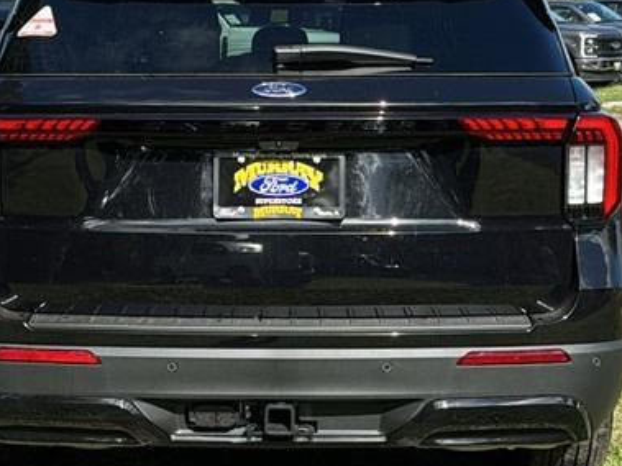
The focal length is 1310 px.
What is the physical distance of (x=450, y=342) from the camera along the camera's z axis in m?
3.39

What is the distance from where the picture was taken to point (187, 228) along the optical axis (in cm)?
339

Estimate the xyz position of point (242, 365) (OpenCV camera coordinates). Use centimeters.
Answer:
(-18, 33, 335)

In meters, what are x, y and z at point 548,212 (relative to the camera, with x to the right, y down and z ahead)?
(0.62, -0.06, 3.45)

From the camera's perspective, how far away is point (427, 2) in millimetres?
3728

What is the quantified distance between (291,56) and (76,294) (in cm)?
85

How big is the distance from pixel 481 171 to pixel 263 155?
0.57 m

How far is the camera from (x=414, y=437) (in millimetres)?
3448

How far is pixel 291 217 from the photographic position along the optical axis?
134 inches

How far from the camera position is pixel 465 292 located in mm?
3428

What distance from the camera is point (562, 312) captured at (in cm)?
344

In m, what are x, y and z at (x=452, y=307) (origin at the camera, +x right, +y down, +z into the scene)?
(0.36, 0.19, 3.44)

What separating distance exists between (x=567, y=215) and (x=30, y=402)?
4.91 feet

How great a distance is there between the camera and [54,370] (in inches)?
135

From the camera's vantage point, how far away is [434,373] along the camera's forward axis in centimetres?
338

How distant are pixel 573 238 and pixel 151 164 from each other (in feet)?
3.67

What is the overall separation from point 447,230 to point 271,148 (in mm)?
499

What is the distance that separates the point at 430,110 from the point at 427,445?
874 millimetres
